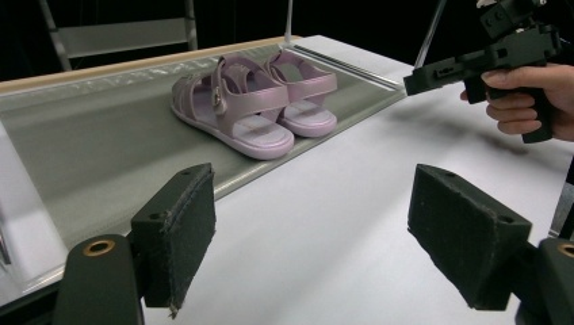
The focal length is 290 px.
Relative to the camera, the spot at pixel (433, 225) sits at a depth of 89 millimetres.
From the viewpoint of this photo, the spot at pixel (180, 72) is 422 millimetres away.
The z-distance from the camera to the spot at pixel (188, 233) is 78 millimetres.
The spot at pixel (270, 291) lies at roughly 180 millimetres from the camera.
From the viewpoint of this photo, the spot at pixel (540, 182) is 297 millimetres away.
